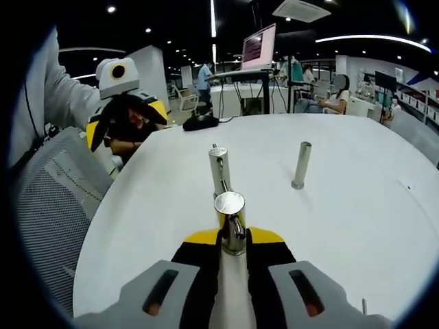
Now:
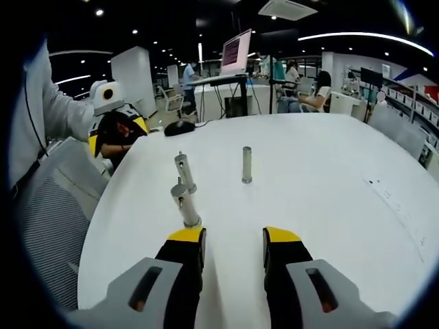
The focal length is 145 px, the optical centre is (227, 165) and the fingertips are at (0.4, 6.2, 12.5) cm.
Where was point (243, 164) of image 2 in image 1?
[298, 165]
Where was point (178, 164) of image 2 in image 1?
[215, 161]
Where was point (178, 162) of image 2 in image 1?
[214, 157]
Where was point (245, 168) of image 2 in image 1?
[299, 170]
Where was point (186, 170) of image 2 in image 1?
[225, 169]
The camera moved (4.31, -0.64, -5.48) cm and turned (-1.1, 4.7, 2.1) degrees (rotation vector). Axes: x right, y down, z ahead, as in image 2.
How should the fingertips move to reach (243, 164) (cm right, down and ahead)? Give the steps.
Match in image 1: (298, 165)
Lens distortion: too large to triangulate
Depth ≈ 23.0 cm
Right of the camera = (x - centre x) × depth / focal length = (243 - 227) × 23.0 / 145 = 2.5 cm
Down from the camera = (y - centre y) × depth / focal length = (164 - 165) × 23.0 / 145 = -0.2 cm
Offset = (right, down, depth) - fingertips = (2.5, -0.2, 23.0) - (0.4, 6.2, 12.5) = (2.1, -6.4, 10.5) cm
Would closing now pinch that exact spot? no
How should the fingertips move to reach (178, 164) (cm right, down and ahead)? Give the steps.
Match in image 1: (215, 161)
Lens distortion: small
Corrected for the turn = (215, 161) rotated by (1.1, -4.7, -2.1) degrees = (203, 159)
Shift in x = 203 - 178 = 25 px
Pixels from centre = 203 - 227 = -24 px
Depth = (focal length × move right - pixels from centre × move ahead) / shift = (145 × 4.31 - (-24) × (-5.48)) / 25 = (624.95 - 131.52) / 25 = 493.43 / 25 = 19.7 cm
Right of the camera ≈ -7.0 cm
Down from the camera ≈ -0.1 cm
Offset = (right, down, depth) - fingertips = (-7.0, -0.1, 19.7) - (0.4, 6.2, 12.5) = (-7.4, -6.3, 7.2) cm
Would closing now pinch that exact spot? no
